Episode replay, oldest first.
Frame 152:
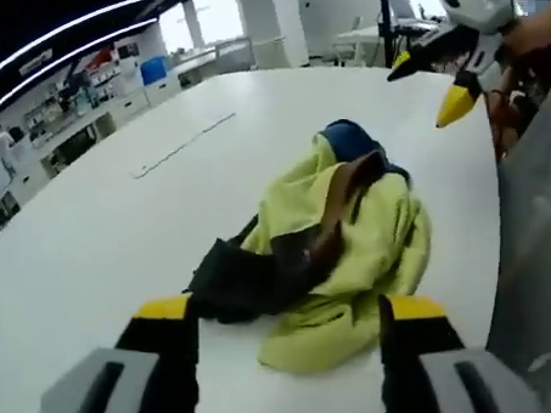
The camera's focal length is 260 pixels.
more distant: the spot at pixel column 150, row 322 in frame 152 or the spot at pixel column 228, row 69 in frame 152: The spot at pixel column 228, row 69 in frame 152.
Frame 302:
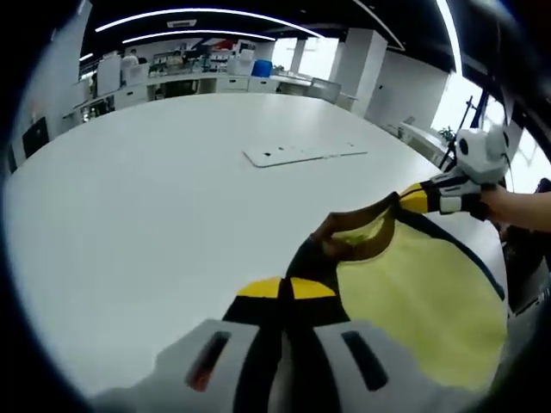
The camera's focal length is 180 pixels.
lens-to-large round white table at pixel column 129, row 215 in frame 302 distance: 14.0 cm.
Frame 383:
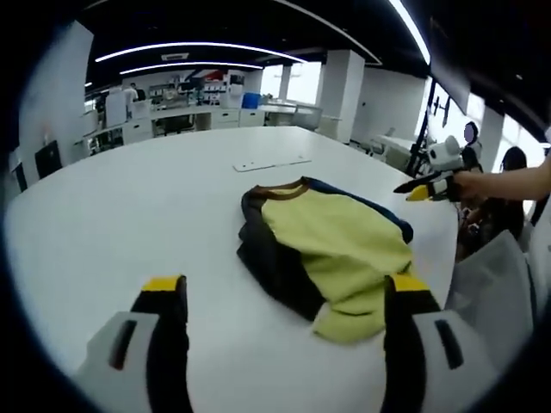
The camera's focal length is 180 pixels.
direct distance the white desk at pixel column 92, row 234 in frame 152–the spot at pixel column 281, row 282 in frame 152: 36.4 cm.
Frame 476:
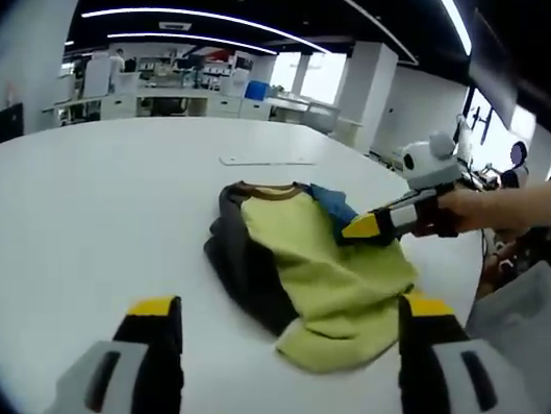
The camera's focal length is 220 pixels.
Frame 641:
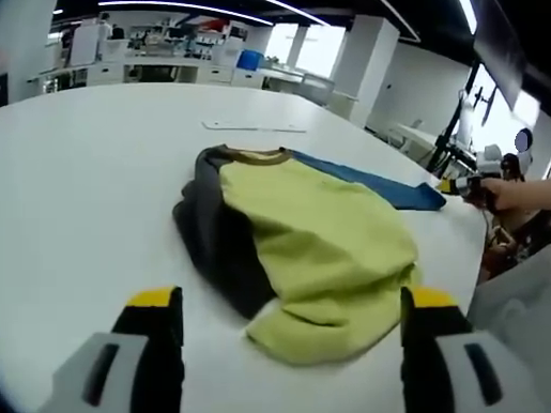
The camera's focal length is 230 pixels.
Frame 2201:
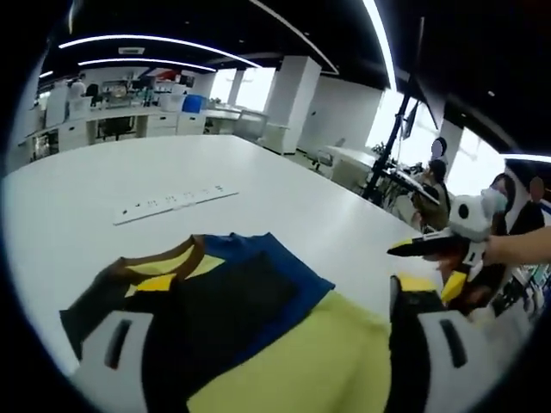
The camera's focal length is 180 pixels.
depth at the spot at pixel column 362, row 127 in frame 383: 469.4 cm.
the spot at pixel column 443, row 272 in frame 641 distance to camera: 26.9 cm.
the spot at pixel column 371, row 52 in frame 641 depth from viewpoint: 326.4 cm.
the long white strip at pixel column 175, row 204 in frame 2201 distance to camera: 31.1 cm.
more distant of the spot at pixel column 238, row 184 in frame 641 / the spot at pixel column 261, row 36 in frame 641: The spot at pixel column 261, row 36 in frame 641.
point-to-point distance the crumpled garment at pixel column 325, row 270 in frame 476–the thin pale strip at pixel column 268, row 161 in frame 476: 42.9 cm.
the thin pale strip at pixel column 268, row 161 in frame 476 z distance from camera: 60.4 cm.
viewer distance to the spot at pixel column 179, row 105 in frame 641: 57.2 cm.
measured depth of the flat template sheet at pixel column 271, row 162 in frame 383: 58.6 cm.
